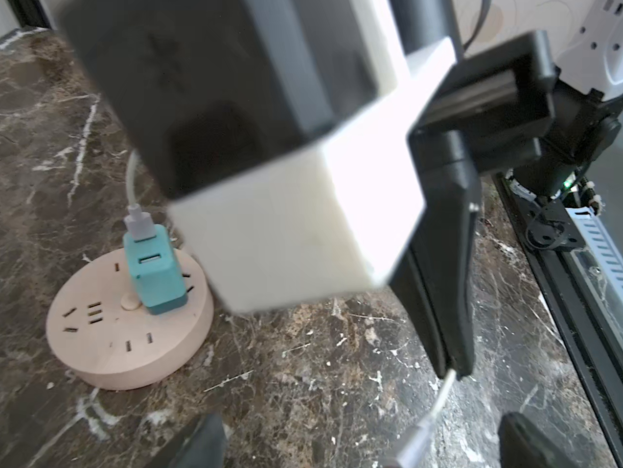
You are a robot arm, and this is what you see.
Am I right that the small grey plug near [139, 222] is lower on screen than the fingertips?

no

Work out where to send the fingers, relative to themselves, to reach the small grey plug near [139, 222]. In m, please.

0.141 left, 0.002 up, 0.131 forward

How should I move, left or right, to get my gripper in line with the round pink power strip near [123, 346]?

left

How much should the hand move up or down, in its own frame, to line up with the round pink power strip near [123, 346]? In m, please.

0.071 down

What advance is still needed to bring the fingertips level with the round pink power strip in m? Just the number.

0.105

